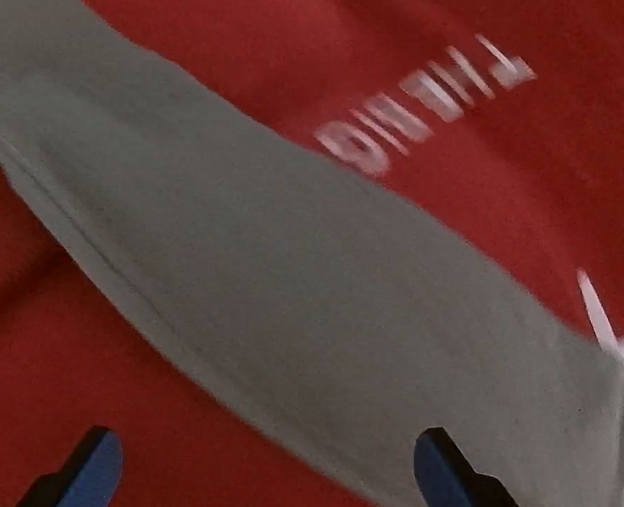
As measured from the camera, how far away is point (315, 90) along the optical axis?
20.4 cm

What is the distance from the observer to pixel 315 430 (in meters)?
0.14

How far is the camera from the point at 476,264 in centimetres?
20.1

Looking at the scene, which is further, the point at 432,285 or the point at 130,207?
the point at 432,285

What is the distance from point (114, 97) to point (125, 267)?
70 millimetres

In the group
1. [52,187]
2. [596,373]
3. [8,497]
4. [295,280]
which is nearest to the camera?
[8,497]

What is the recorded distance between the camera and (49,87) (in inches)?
5.30

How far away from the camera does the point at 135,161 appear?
0.469ft

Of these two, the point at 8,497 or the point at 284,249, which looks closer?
the point at 8,497

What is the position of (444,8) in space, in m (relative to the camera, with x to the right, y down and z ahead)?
(0.086, -0.157, 0.233)

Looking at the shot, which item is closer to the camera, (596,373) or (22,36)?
(22,36)

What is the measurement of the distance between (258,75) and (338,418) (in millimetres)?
151

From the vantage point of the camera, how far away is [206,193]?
0.498 feet

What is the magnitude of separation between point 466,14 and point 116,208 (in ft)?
0.76

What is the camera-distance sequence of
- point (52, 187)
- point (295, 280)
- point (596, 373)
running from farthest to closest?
point (596, 373), point (295, 280), point (52, 187)

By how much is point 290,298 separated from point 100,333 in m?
0.07

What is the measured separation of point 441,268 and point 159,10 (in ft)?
0.58

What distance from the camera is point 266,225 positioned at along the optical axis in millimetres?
158

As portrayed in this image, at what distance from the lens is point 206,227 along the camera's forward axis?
148 mm

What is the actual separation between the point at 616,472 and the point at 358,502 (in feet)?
0.68

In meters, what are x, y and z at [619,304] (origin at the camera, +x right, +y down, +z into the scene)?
(0.230, 0.028, 0.260)

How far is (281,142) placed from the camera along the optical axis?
0.584ft

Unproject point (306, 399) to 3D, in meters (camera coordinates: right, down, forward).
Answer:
(-0.001, 0.050, 0.142)
